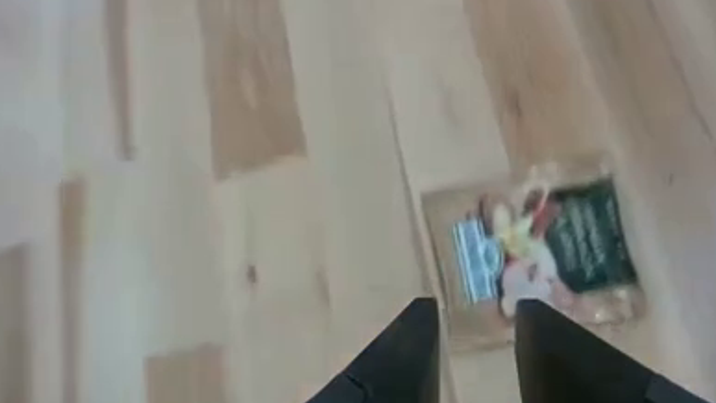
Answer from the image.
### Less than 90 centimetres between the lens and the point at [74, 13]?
Yep

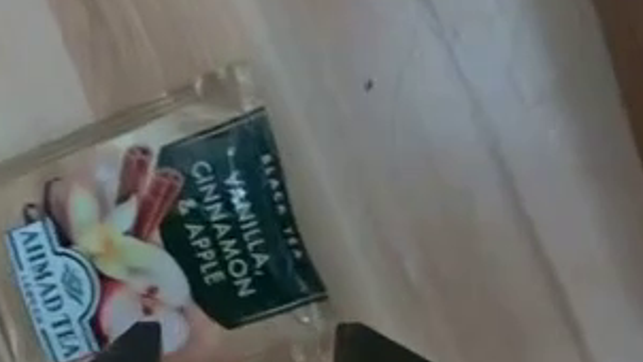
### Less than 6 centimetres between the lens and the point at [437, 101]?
Nope

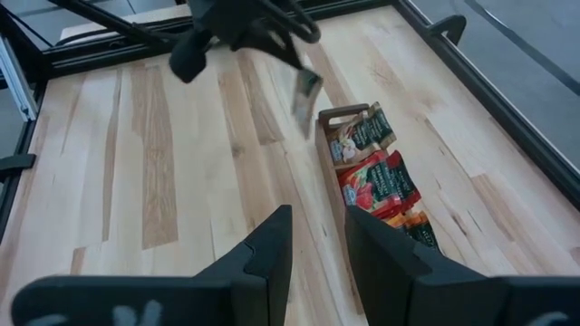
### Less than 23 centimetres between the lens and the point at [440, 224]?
Nope

